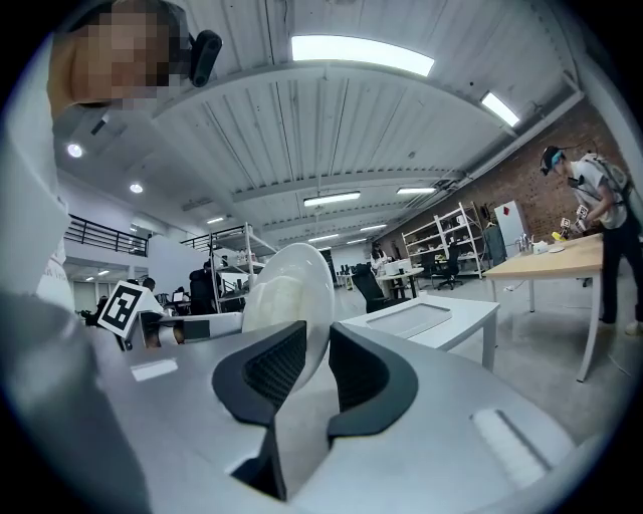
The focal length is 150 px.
From the viewpoint, point <331, 257> is farther than point <292, 118> by approximately 450 cm.
A straight line from point <410, 134> to point <384, 189> would be 177 cm long.
Looking through the camera, point <315, 152> is about 204 cm away.
The estimated depth of point <410, 134> from the camera is 179 cm.
The scene depth at point <384, 189> is 353 cm.
